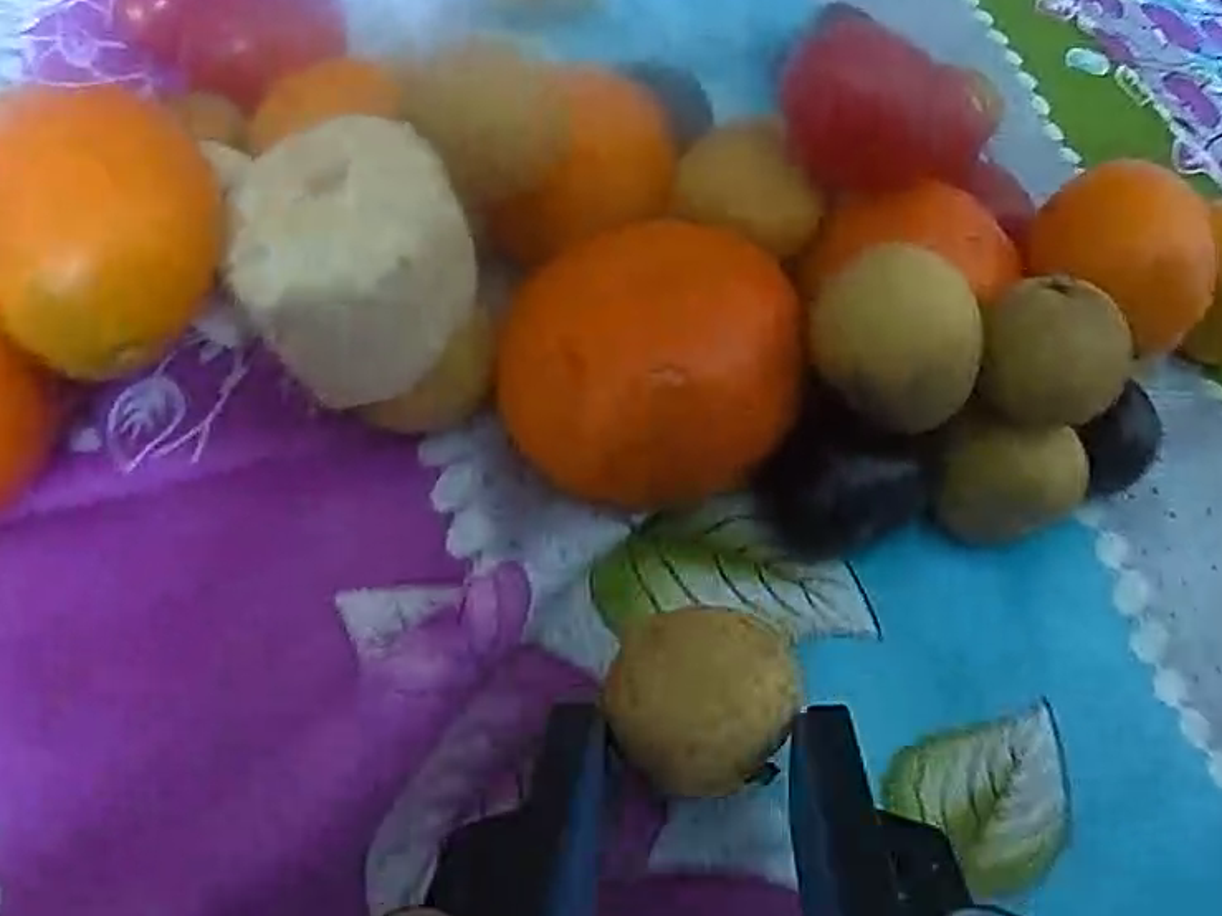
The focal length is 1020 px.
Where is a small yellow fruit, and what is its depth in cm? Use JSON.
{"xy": [701, 696], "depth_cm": 11.7}
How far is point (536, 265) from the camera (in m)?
0.143
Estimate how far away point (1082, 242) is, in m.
0.151
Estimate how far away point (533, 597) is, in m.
0.136
